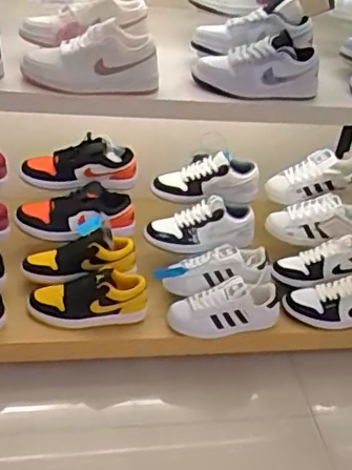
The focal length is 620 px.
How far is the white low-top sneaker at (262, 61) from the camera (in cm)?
116.3
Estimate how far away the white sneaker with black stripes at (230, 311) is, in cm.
144.4
